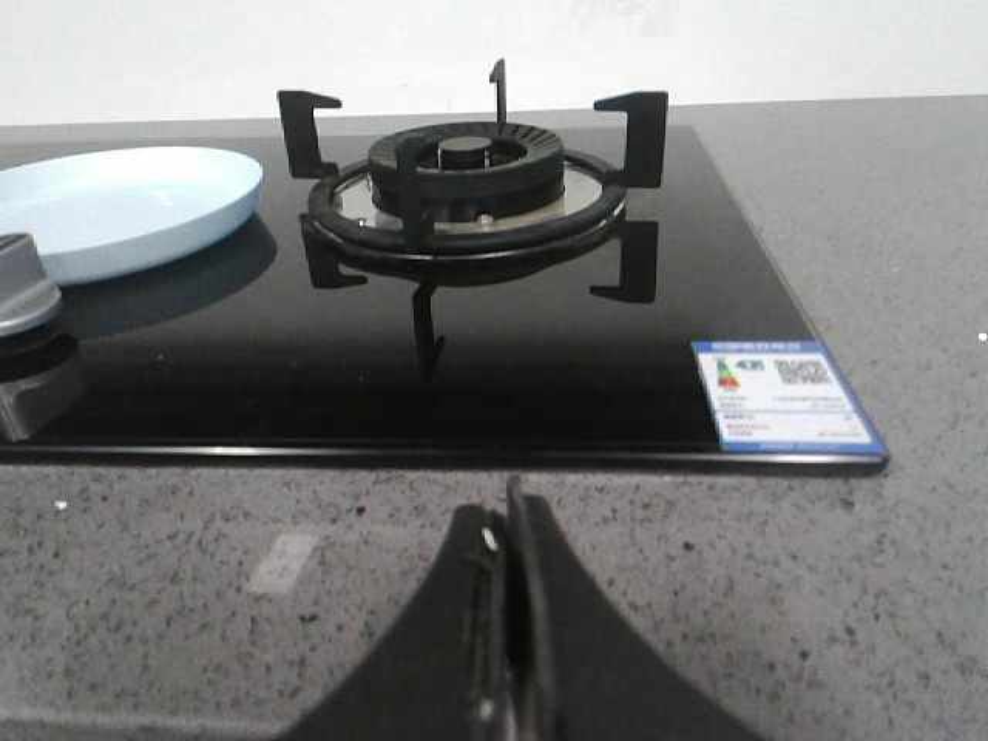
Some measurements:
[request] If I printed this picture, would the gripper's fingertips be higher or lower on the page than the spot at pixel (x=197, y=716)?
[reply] higher
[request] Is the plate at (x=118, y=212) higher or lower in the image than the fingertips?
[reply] higher
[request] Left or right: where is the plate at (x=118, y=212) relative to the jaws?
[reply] left
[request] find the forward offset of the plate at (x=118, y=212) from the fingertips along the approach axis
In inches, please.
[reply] approximately 13.6 in
